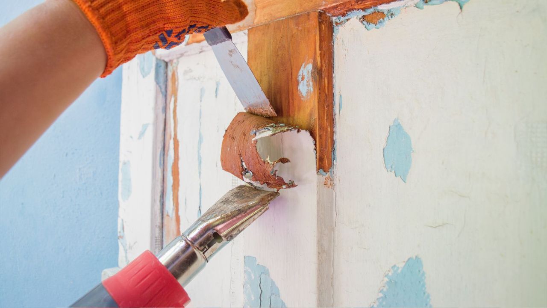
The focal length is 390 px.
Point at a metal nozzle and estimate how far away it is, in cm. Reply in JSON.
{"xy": [214, 231], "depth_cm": 31.4}
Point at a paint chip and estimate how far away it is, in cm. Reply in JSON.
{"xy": [248, 152], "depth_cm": 32.8}
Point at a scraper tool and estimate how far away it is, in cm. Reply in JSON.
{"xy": [238, 73], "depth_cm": 34.8}
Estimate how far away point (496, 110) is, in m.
0.29
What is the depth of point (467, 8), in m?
0.30
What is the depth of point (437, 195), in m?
0.31
